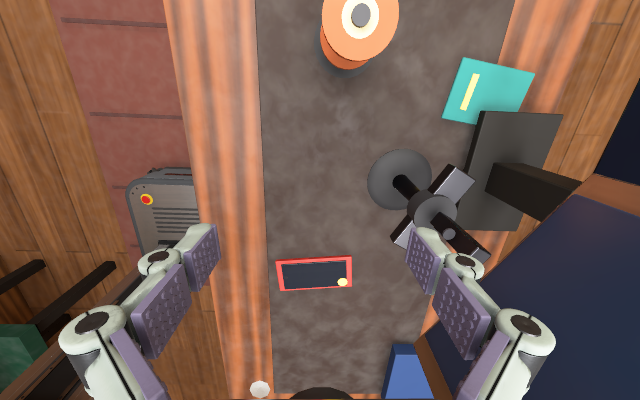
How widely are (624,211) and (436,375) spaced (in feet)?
0.525

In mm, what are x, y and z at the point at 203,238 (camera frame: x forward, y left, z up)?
(118, 57, -19)

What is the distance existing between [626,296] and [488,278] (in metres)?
0.070

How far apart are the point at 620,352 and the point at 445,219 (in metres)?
0.159

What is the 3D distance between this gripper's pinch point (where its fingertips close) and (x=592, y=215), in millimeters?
169

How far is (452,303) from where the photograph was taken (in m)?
0.096

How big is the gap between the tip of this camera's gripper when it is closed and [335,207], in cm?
30.2

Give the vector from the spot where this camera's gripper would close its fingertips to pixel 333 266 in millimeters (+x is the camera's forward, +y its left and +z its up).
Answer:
(337, -30, -107)

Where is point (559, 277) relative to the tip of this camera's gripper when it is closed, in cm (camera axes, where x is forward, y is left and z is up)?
(0.8, -14.8, -2.3)

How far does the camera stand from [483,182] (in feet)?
1.304

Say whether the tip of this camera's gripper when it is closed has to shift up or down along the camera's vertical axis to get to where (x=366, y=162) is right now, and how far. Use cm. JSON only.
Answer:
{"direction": "up", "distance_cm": 8.7}

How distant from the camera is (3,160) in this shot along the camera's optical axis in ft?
3.849

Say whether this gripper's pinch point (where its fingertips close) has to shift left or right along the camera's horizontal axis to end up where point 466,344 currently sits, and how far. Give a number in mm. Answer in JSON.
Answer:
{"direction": "right", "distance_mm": 56}

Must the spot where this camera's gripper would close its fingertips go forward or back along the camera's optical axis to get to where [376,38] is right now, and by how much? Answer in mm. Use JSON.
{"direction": "forward", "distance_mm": 101}

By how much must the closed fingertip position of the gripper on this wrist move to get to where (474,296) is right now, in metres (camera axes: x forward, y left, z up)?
(-0.047, -0.061, -0.012)

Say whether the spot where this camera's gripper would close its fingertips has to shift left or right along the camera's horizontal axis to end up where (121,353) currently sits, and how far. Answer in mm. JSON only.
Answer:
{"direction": "left", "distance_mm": 50}

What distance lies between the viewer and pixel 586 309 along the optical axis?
12.9 cm

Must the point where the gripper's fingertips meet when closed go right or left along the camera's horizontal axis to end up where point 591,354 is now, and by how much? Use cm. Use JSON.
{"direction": "right", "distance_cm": 13.8}

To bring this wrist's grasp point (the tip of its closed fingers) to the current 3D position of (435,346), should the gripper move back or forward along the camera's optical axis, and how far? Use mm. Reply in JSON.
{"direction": "forward", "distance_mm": 58}

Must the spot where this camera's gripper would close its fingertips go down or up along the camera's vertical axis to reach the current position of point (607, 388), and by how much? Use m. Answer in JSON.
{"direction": "down", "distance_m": 0.063}
